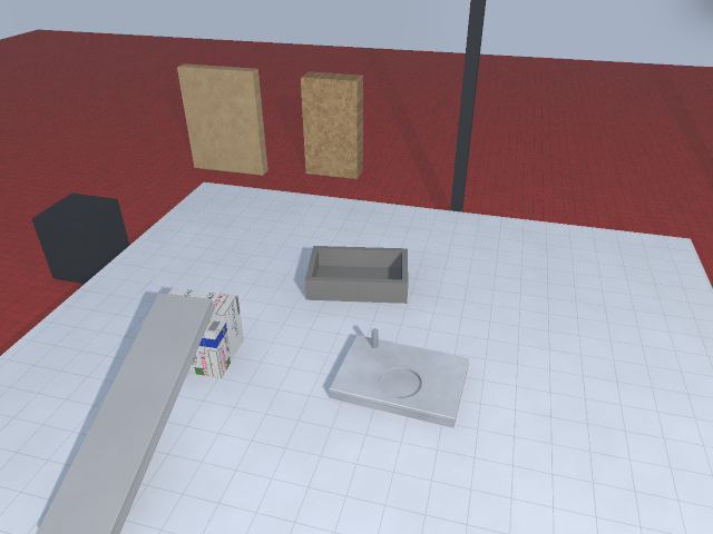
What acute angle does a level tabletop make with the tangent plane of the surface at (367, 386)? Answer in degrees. 0
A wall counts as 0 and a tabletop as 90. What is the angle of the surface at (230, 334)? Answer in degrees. 0
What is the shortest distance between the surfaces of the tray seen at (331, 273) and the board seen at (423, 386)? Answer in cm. 6.7
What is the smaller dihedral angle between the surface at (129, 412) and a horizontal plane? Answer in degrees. 18
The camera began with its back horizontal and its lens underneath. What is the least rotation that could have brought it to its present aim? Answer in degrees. 57
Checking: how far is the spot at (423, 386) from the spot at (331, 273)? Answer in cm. 20.5
